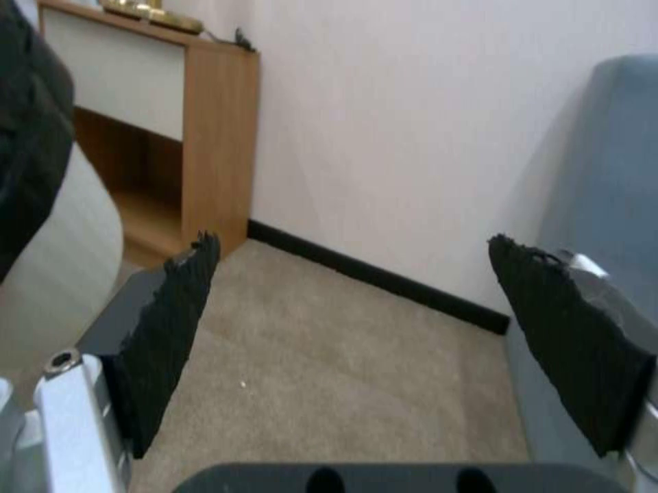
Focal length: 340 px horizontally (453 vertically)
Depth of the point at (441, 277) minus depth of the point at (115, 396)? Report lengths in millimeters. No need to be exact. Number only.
891

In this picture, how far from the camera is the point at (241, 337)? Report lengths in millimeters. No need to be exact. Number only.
729

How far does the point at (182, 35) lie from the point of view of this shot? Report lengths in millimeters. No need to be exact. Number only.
663

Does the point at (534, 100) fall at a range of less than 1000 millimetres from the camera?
Yes

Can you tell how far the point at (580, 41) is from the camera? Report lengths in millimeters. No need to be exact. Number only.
757

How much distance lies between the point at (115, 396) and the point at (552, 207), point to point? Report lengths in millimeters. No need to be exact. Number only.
952

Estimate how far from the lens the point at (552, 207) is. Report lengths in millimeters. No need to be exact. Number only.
813

